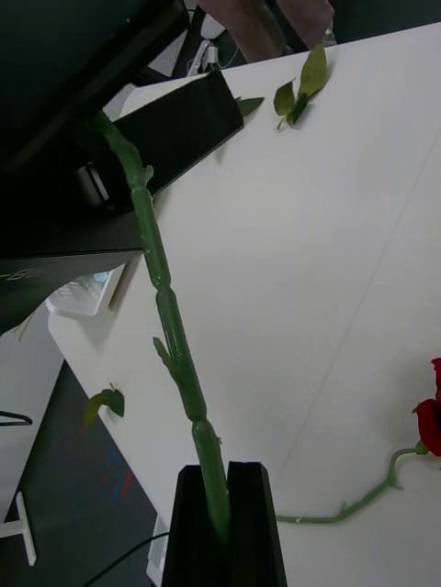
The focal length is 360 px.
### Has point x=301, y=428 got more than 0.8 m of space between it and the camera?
no

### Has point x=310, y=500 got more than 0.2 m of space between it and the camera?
yes

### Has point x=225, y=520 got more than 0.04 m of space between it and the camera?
yes

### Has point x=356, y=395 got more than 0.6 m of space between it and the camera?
no

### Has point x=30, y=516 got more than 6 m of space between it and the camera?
no

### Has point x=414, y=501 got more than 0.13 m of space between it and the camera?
yes

